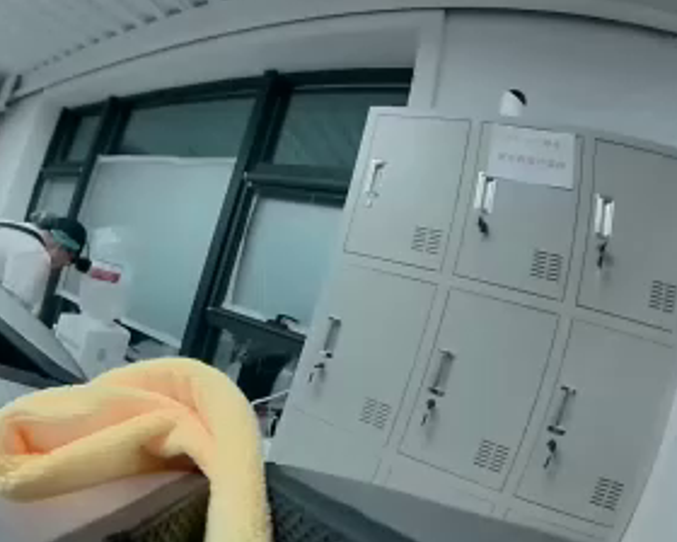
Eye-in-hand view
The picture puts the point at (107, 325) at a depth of 1.65 m.
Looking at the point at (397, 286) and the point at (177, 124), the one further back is the point at (177, 124).
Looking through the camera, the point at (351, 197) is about 1.06 m away.
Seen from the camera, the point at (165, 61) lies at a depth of 2.22 m.
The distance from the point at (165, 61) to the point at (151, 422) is 2.87 m.
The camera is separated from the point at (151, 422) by 0.09 m.
